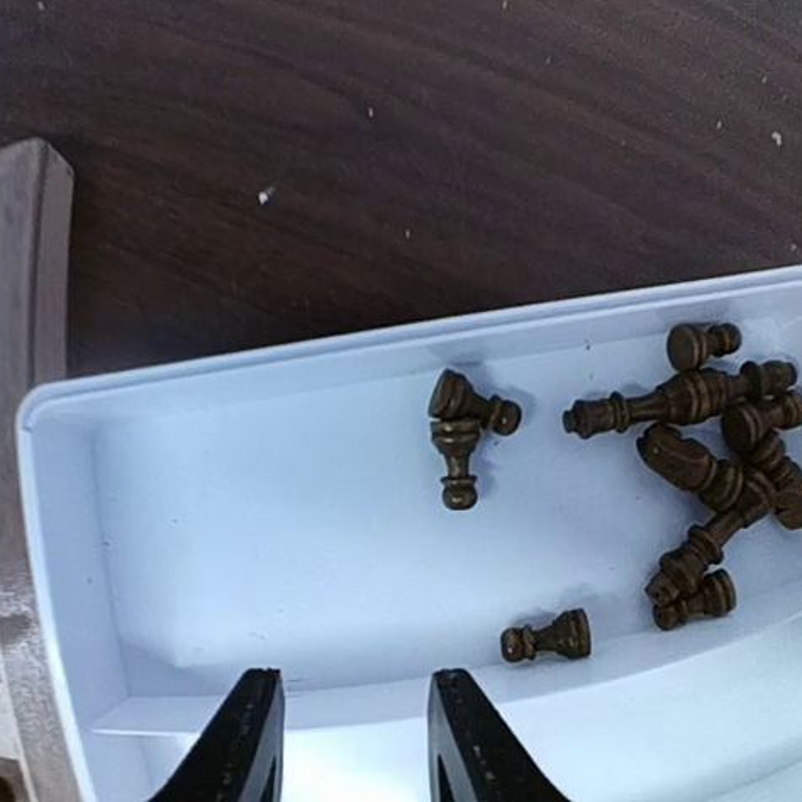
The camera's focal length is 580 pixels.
### distance left right from fingers to the white two-compartment tray at (233,512) (m)?
0.039 to the left

### distance from camera to the white two-compartment tray at (233,512) (m)?
0.182

